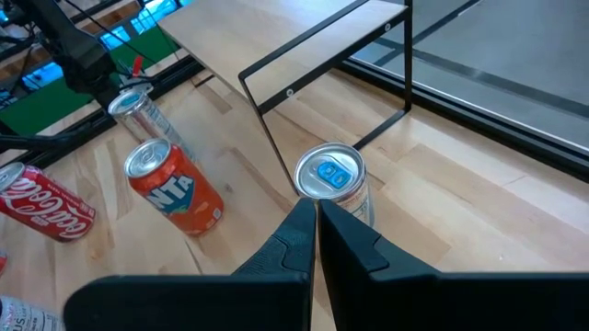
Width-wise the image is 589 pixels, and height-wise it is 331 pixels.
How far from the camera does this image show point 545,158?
1.017 feet

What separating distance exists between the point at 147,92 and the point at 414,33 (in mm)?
1923

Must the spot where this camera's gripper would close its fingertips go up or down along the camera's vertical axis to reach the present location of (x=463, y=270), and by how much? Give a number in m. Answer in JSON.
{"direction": "down", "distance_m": 0.079}

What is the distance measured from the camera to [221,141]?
0.500 m

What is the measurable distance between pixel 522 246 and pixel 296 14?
35.4cm

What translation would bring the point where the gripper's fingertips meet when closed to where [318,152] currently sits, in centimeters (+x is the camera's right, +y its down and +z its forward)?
(0.9, -2.7, 12.0)

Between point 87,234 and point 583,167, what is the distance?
618 mm

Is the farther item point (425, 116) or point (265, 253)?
point (425, 116)

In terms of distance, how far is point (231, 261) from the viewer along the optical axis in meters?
0.347

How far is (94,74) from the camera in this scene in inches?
22.64

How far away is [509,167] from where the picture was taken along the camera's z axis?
12.55 inches

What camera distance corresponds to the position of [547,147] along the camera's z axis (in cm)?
30.6

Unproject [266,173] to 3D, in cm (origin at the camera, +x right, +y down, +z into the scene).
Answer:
(-3.7, 1.4, 42.1)

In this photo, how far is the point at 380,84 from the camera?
46.3 cm

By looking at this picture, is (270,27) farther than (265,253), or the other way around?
(270,27)

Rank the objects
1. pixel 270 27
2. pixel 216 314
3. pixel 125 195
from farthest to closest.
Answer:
pixel 125 195
pixel 270 27
pixel 216 314

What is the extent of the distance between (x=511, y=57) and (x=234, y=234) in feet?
6.126

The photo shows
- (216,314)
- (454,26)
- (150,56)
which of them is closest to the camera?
(216,314)

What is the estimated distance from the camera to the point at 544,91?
4.557 feet

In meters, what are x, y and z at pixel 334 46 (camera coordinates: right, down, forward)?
(0.042, -0.118, 0.304)

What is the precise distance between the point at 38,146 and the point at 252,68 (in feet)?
1.896

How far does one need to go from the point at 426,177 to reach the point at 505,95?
1453mm

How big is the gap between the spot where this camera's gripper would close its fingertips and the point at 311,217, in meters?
0.022

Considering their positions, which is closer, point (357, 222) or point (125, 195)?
point (357, 222)

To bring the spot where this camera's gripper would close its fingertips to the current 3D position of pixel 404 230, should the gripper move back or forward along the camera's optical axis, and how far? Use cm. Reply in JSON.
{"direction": "forward", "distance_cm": 20.1}

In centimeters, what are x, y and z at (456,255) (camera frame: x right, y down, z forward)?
(15.4, 8.6, 27.9)

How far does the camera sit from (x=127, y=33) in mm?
1480
